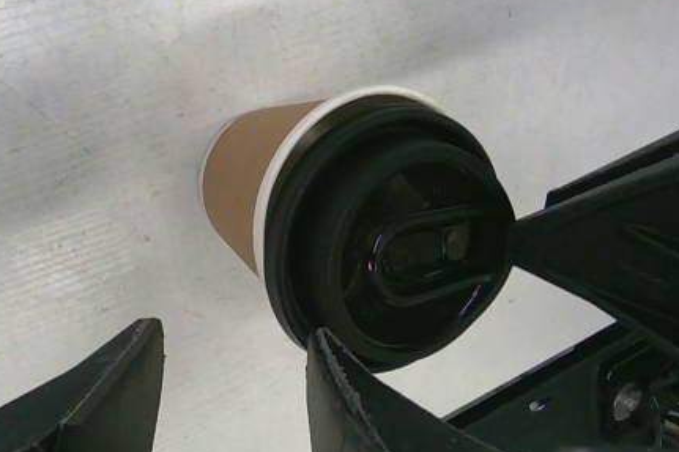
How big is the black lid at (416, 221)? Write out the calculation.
Actual size ≈ 7.9 cm
Opposite edges: (269, 295), (496, 182)
Size in the image = sqrt((496 - 269)^2 + (295 - 182)^2) = 254 px
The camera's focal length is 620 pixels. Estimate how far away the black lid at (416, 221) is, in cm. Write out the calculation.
Distance from the camera = focal length * actual size / size in the image = 620 * 7.9 / 254 = 19.3 cm
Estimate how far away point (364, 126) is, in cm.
18.3
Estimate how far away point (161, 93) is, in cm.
25.8
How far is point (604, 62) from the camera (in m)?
0.359
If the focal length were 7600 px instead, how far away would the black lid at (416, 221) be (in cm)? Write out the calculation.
Distance from the camera = focal length * actual size / size in the image = 7600 * 7.9 / 254 = 236.4 cm
